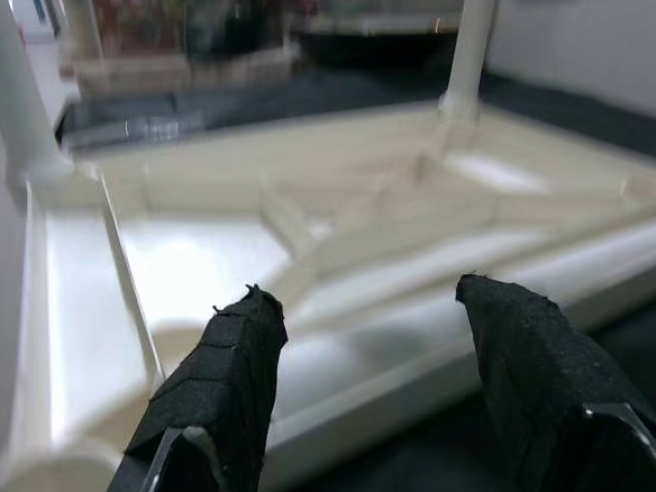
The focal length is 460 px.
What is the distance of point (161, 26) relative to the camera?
1006 millimetres

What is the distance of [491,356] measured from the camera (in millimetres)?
89

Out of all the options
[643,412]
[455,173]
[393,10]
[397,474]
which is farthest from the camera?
[393,10]

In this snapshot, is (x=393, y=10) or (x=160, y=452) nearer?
(x=160, y=452)

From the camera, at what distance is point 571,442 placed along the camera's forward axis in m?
0.061

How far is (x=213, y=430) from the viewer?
0.062 m

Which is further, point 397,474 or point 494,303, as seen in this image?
point 397,474

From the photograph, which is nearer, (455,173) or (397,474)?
(397,474)

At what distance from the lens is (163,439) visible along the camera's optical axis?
0.061m

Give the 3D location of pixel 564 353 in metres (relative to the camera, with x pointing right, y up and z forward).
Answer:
(0.035, -0.016, 0.067)

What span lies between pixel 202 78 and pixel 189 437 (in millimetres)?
1087

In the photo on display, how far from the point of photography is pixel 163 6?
0.995 meters

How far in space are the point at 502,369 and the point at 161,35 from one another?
111.6 centimetres

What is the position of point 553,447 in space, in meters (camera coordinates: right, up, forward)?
(0.033, -0.029, 0.065)

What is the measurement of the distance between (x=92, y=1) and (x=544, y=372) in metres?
1.171

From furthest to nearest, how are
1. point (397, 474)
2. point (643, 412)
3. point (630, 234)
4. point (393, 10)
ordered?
point (393, 10)
point (630, 234)
point (397, 474)
point (643, 412)

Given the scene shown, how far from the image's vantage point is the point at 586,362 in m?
0.065

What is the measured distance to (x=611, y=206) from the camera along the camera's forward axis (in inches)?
12.22

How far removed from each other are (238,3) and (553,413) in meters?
1.138

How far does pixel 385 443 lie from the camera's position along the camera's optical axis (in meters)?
0.187

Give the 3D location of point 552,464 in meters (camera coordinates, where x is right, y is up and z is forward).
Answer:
(0.033, -0.032, 0.065)

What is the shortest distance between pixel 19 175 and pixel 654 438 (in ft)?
1.322

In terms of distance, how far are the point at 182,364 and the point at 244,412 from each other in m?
0.013
